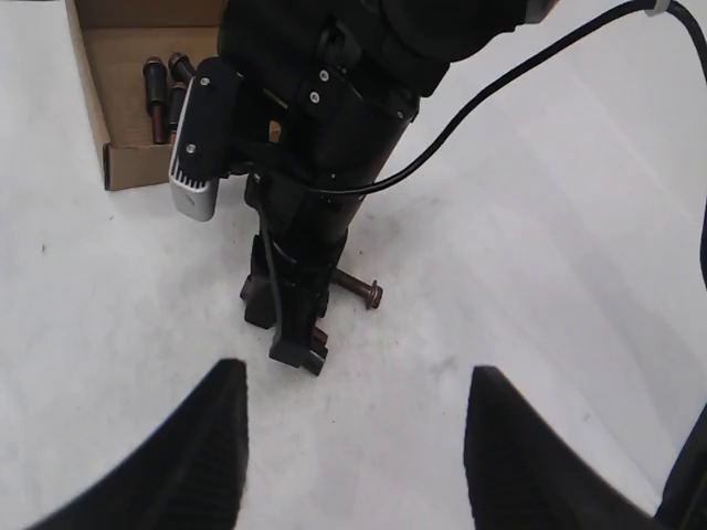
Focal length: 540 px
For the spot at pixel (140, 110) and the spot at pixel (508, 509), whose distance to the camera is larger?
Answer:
The spot at pixel (140, 110)
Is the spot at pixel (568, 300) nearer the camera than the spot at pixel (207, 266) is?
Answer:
No
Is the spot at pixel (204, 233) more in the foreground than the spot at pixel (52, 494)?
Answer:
No
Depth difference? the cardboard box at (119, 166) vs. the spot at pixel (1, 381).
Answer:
Approximately 0.067 meters
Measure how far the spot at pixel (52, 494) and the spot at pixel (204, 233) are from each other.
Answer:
Approximately 0.172 meters
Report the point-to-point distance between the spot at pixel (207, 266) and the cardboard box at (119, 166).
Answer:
Approximately 0.084 meters
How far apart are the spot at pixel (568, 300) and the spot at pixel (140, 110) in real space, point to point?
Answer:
Approximately 0.371 meters
